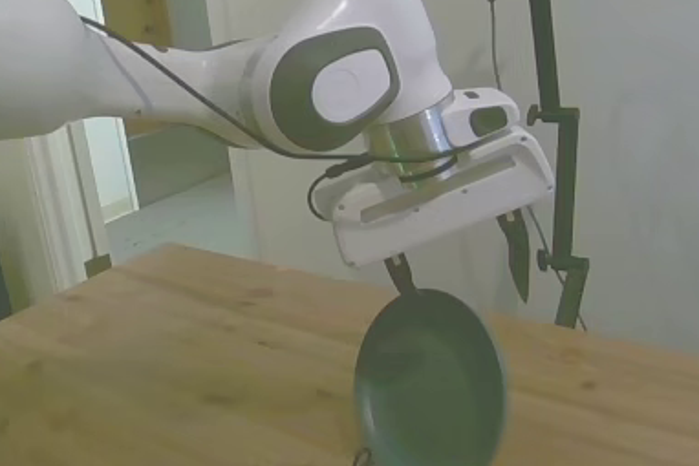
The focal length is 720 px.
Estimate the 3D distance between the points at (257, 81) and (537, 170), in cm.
26.1
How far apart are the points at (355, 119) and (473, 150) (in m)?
0.131
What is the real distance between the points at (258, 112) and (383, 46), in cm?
10.6
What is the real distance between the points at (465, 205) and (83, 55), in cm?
35.0
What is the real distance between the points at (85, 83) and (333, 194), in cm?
24.7
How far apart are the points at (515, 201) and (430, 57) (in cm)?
15.4
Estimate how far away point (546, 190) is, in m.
0.623
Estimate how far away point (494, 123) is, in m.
0.590
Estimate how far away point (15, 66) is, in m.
0.416
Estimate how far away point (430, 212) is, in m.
0.629
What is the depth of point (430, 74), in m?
0.579
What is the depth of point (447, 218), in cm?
63.1
